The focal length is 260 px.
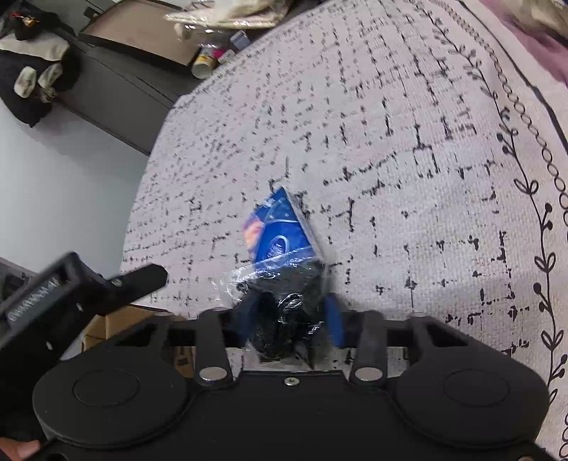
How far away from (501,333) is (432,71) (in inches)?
8.06

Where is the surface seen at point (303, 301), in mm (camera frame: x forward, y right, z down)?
(132, 6, 34)

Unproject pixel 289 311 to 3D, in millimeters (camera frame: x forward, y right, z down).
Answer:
(130, -1, 39)

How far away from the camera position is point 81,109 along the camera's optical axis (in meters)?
1.033

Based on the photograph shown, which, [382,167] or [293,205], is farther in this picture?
[293,205]

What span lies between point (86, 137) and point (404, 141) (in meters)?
1.662

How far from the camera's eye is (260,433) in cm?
3.9

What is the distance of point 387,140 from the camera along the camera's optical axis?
175mm

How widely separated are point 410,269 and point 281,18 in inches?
26.34

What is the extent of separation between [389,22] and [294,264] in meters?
0.296

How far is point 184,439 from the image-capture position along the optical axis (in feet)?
0.113

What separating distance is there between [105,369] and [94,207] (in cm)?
151.7

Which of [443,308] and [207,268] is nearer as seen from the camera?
[443,308]

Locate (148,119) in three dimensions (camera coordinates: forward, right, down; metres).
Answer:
(1.212, -0.789, -0.633)

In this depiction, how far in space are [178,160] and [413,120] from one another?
1.274 feet

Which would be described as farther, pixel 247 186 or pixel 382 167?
pixel 247 186

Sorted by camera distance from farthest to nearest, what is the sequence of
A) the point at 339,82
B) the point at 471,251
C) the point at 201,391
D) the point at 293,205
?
the point at 339,82 > the point at 293,205 > the point at 471,251 > the point at 201,391

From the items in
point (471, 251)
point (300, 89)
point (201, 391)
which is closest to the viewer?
point (201, 391)

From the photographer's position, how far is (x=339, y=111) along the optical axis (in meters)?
0.221

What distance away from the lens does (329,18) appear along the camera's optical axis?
296 mm

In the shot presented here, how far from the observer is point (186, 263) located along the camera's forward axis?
0.298 meters

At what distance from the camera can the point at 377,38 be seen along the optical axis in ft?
0.732

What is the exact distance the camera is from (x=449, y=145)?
0.141 meters
